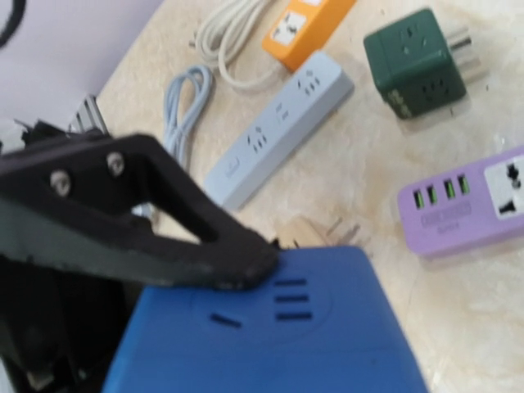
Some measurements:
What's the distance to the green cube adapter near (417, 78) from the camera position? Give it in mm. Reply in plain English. The z-distance from the camera to the green cube adapter near (417, 78) is 272 millimetres.
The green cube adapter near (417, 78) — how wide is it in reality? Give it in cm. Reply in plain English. The breadth of the green cube adapter near (417, 78) is about 5.6 centimetres.
